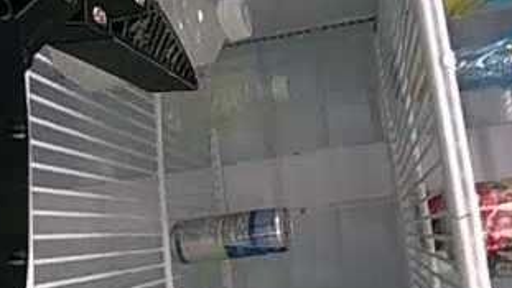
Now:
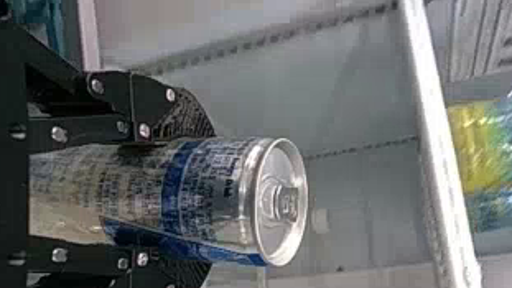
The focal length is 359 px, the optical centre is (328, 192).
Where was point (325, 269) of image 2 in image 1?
[281, 151]
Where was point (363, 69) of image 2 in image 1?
out of view
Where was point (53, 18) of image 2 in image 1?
out of view
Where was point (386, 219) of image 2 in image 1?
[341, 104]
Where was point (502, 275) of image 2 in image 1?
hidden
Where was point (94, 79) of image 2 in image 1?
moved
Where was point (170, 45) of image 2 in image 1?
out of view
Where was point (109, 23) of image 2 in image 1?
out of view
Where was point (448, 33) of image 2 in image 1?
out of view
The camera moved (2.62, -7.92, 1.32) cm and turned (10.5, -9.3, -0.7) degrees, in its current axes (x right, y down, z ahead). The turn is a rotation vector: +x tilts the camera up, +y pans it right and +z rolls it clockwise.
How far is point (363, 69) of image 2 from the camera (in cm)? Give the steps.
In image 1: out of view, so can't triangulate
Depth ≈ 38.6 cm
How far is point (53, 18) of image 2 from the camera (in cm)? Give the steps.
In image 1: out of view, so can't triangulate
Depth ≈ 23.1 cm
